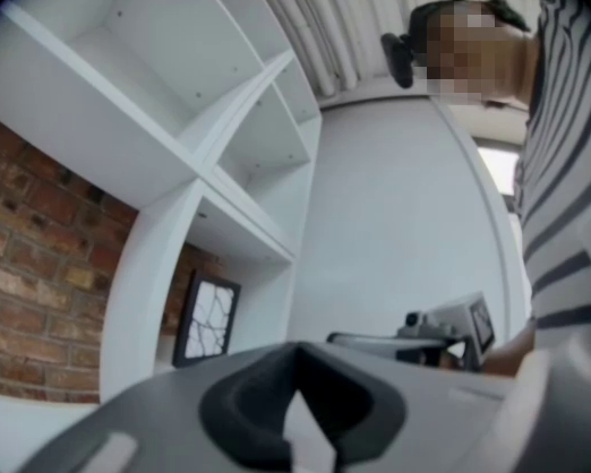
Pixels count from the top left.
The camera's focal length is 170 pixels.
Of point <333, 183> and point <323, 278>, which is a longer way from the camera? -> point <333, 183>
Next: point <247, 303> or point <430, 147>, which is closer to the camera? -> point <247, 303>
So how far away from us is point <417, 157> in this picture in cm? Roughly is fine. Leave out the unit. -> 61
